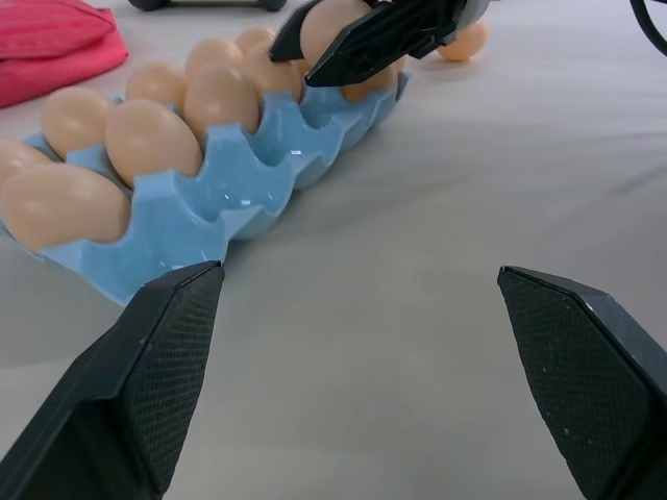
Depth estimate for the surface at (x=189, y=269), please. (in centimeters)
Answer: 9.3 centimetres.
Work out how far the surface at (x=126, y=333) is from the surface at (x=584, y=357). (in centimeters)
Answer: 7.7 centimetres.
Give me the depth of the surface at (x=53, y=115). (in centimeters)
Answer: 19.6 centimetres.
How far from the camera would you say the surface at (x=377, y=119) is? (in centimeters)
Answer: 25.0 centimetres.
In this picture, how far from the camera is the surface at (x=142, y=83)? (in centimeters)
Answer: 22.4 centimetres.
Check: the surface at (x=298, y=95) nearer than 10 centimetres to camera?
Answer: No.
